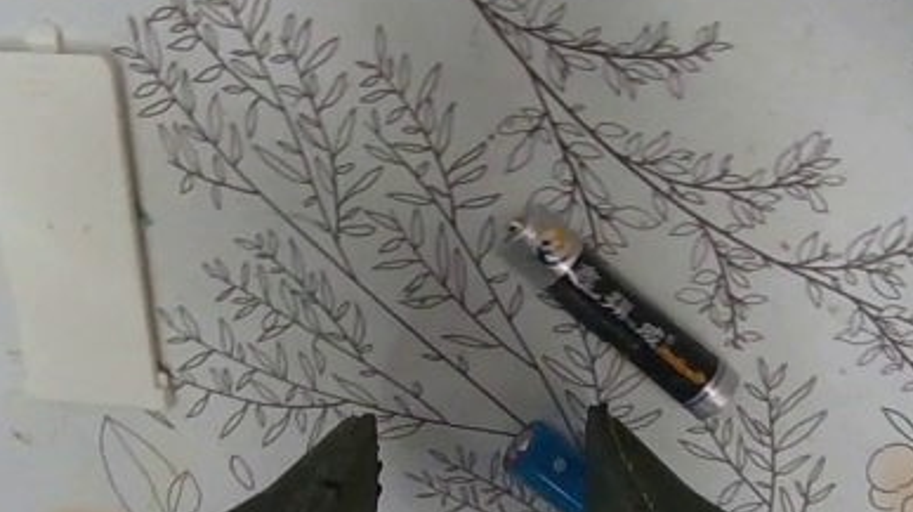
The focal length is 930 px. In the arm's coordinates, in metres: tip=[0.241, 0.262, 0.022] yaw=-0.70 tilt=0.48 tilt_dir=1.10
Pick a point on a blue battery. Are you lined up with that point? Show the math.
Blue battery: at (543, 458)
Where the gripper would land: (488, 405)
Error right in the image ~ 0.009 m
Error up in the image ~ -0.009 m
Image right, in the arm's axes = (cos(yaw), sin(yaw)) = (cos(-0.70), sin(-0.70)) = (0.765, -0.644)
Image up, in the arm's axes = (-sin(yaw), cos(yaw)) = (0.644, 0.765)
Move = error right * image right + error up * image up = 0.009 * (0.765, -0.644) + (-0.009) * (0.644, 0.765) = (0.001, -0.013) m
Goal = tip + move = (0.241, 0.262) + (0.001, -0.013) = (0.242, 0.249) m
Length of the move = sqrt(0.001**2 + (-0.013)**2) = 0.013 m
Lined up (within 0.02 m)? 0.013 < 0.02, so yes
